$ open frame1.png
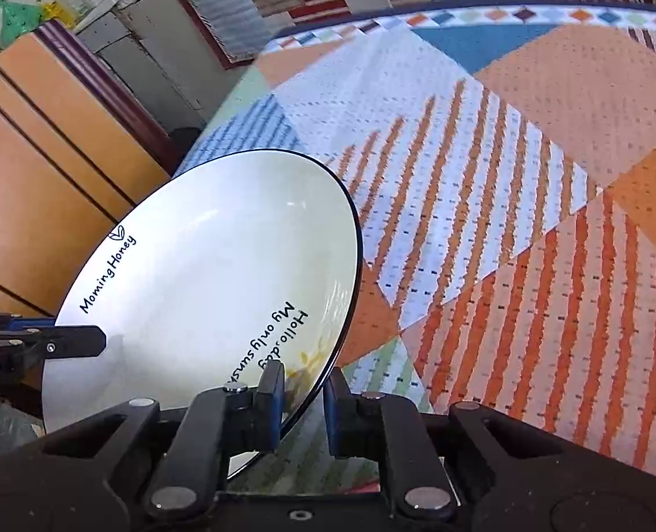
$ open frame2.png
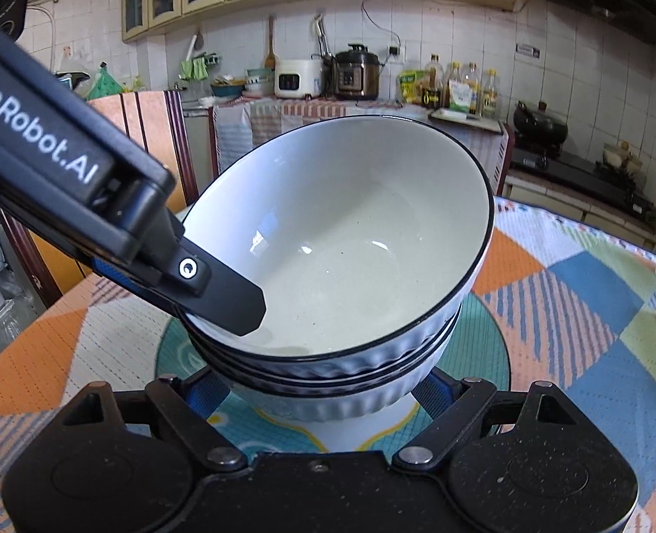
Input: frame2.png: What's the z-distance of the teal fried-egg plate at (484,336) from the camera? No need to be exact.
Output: 0.20 m
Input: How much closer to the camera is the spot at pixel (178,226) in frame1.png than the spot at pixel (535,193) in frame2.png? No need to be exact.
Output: 0.79 m
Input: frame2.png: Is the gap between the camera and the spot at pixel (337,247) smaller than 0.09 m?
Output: Nope
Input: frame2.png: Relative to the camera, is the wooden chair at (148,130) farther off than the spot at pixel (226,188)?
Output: Yep
